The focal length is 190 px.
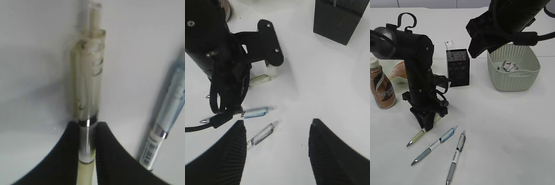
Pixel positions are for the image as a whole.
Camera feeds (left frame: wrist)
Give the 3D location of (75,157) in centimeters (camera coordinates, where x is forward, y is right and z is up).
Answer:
(9.4, -0.8, -3.2)

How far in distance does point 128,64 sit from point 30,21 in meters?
0.057

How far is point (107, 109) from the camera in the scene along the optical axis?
0.125m

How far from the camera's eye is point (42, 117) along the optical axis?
117mm

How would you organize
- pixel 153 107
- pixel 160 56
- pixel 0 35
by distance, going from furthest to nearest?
pixel 153 107 > pixel 160 56 > pixel 0 35

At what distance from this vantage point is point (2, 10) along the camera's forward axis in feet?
0.267

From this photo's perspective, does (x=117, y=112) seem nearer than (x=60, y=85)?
No

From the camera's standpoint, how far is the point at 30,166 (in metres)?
0.139

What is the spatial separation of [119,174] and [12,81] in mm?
71

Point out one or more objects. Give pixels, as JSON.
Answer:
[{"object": "pale yellow pen", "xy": [88, 88]}]

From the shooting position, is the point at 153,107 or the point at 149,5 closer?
the point at 149,5

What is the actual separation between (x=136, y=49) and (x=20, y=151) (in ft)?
0.327

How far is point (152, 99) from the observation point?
128 mm

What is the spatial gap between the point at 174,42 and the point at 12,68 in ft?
0.292

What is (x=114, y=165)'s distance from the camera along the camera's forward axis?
7.4 centimetres

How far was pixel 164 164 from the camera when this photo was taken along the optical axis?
0.562 ft

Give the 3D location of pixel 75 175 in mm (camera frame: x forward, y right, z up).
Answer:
(94, -8, -40)

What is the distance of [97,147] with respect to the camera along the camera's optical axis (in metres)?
0.105
